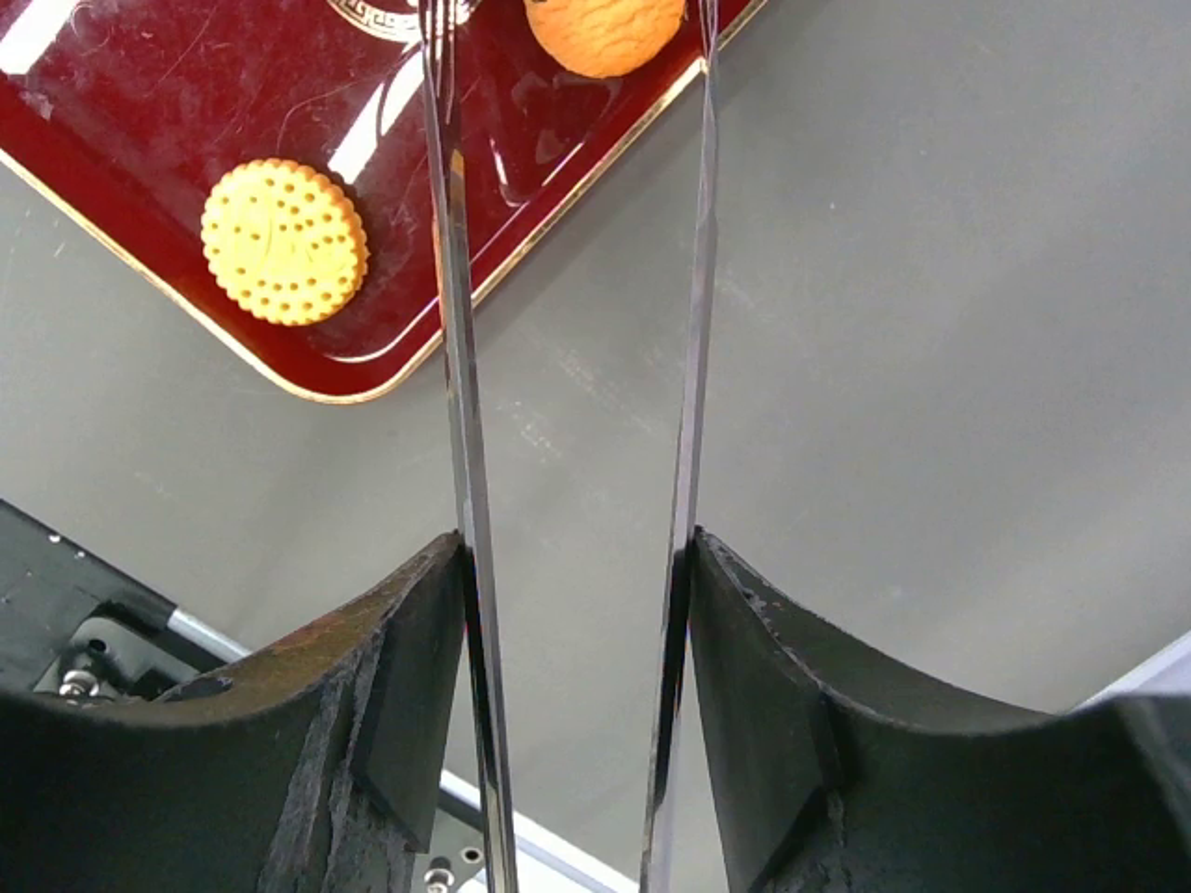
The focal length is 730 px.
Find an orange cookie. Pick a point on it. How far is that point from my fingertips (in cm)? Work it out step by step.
Where the fingertips would meet: at (577, 551), depth ≈ 14.9 cm
Orange cookie: at (602, 38), depth ≈ 19.8 cm
Forward = object depth − fingertip depth = 19.8 − 14.9 = 4.9 cm
Right of the fingertips ≈ 0.6 cm
Down from the fingertips ≈ -13.4 cm
Straight-line distance = √(forward² + right² + down²) = √(4.9² + 0.6² + (-13.4)²) = 14.3 cm
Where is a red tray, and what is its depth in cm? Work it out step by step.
Position in the image: (131, 101)
Edges: (56, 201), (428, 201)
Span in the image = 428 − 56 = 372 px
Actual span ≈ 10.3 cm
Depth = focal length × actual span ÷ span in the image = 730 × 10.3 ÷ 372 = 20.2 cm
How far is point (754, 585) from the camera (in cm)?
11.4
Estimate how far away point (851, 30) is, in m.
0.207
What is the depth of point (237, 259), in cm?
21.7
